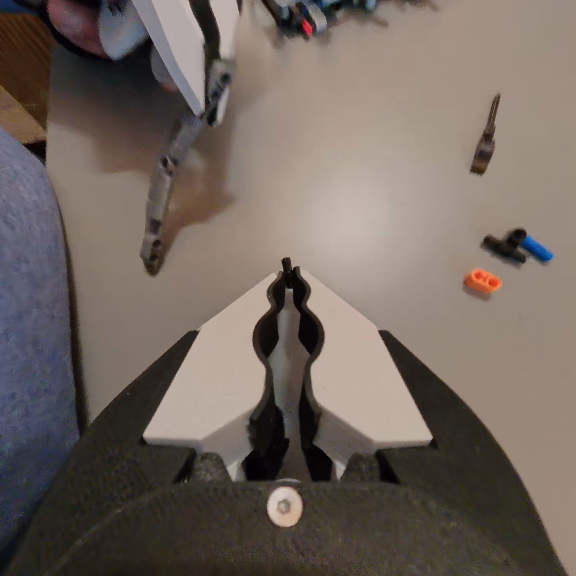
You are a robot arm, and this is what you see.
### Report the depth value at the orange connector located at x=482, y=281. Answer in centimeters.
15.5 centimeters

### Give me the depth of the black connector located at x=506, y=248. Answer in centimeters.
16.1 centimeters

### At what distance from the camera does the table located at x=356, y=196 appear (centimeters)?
18.2 centimeters

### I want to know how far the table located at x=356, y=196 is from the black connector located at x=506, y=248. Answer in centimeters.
8.6 centimeters

